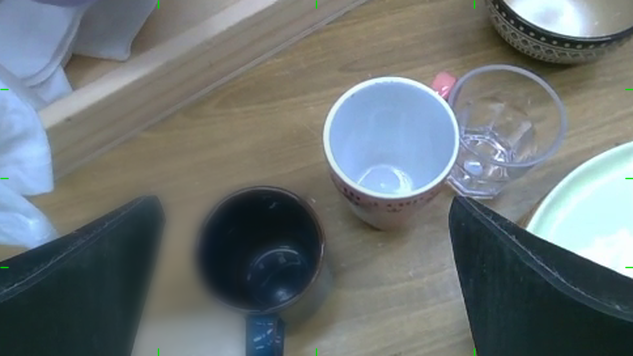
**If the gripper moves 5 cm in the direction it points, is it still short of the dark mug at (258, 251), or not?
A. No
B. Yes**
B.

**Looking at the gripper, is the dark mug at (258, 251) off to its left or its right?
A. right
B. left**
B.

